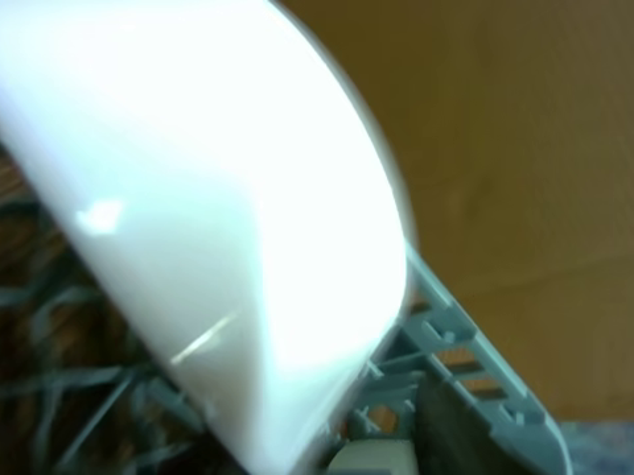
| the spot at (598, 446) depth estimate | 47 cm. |
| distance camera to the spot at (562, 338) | 39 cm. |
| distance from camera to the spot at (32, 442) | 17 cm. |
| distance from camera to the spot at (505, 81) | 28 cm. |
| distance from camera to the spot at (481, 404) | 30 cm. |
